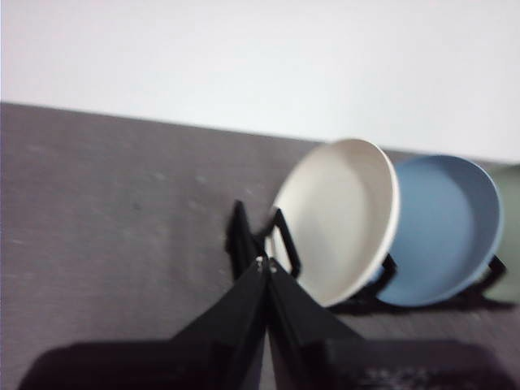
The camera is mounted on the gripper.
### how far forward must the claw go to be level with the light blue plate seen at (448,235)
29.0 cm

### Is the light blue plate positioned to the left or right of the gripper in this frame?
right

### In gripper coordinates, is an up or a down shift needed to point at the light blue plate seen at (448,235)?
down

